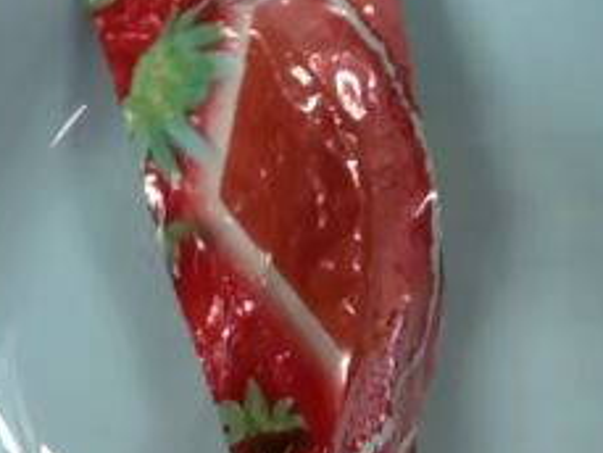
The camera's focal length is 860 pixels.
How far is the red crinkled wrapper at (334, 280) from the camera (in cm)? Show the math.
Actual span ≈ 2.7 cm
Edges: (186, 326), (438, 249)
Apparent span = √((438 − 186)² + (326 − 249)²) = 264 px
Distance from the camera = focal length × actual span / apparent span = 860 × 2.7 / 264 = 8.8 cm
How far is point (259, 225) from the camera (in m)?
0.085
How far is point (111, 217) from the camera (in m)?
0.096
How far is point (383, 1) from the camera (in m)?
0.084
